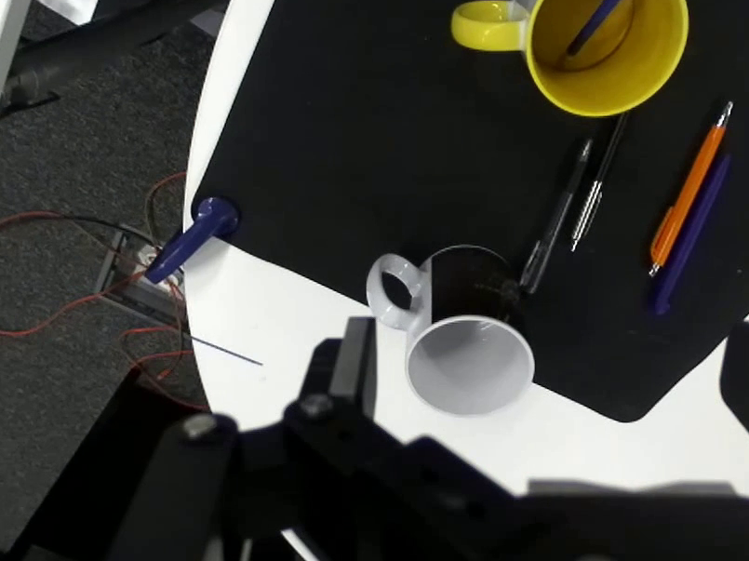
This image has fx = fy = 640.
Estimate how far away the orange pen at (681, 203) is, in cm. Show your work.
True span ≈ 14.0 cm
Opposite edges: (648, 273), (730, 100)
Apparent span = √((730 − 648)² + (273 − 100)²) = 191 px
Distance = focal length × true span / apparent span = 640 × 14.0 / 191 = 46.9 cm
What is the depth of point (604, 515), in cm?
8.3
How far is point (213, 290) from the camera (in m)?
0.526
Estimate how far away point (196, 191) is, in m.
0.480
